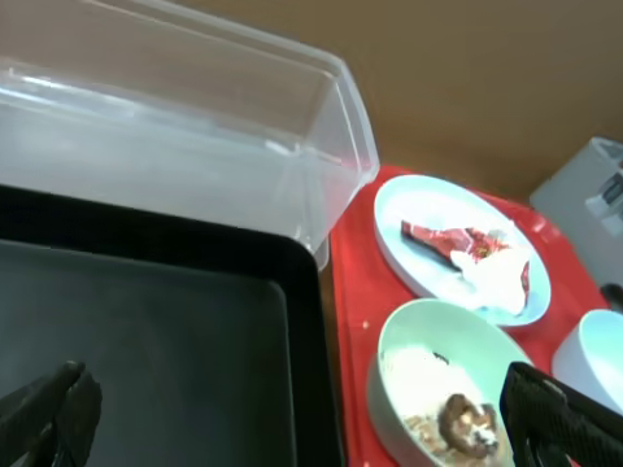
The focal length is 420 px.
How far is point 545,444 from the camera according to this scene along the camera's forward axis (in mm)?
80

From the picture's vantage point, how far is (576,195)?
0.50 m

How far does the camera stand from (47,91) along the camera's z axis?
1.197ft

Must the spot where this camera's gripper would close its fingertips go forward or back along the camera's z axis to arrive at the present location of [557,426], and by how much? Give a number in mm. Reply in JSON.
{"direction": "back", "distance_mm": 20}

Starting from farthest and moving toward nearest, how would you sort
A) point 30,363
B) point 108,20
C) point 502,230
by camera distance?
point 502,230 > point 108,20 > point 30,363

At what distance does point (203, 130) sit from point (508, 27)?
0.43 metres

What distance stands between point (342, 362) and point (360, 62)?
1.429 ft

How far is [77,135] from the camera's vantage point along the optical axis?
0.23 m

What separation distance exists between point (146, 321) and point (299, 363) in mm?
99

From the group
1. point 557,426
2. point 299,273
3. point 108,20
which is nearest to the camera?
point 557,426

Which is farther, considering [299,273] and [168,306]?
[299,273]

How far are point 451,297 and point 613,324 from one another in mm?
142

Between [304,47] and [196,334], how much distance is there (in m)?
0.27

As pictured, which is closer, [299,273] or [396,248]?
[299,273]

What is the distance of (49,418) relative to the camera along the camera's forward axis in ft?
0.25

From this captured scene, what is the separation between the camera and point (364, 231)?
391mm

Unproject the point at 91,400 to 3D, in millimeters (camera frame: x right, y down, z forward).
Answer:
(-49, 37, 92)

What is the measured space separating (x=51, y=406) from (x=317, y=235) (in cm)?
24.7

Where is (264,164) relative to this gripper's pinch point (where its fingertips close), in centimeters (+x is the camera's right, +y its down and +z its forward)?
(-2.5, -7.5, 15.3)

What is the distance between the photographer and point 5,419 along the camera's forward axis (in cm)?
6.6

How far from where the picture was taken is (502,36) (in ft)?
1.87

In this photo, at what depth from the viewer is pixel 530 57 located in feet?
1.95

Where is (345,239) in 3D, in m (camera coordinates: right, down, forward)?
(0.030, 0.005, 0.374)

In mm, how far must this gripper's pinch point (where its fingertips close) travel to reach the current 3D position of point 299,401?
171

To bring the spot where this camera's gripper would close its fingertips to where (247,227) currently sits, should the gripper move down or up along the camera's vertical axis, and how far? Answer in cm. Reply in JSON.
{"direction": "up", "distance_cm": 3.8}

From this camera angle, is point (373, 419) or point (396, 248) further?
point (396, 248)

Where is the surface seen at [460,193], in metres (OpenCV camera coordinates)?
(0.162, -0.043, 0.466)
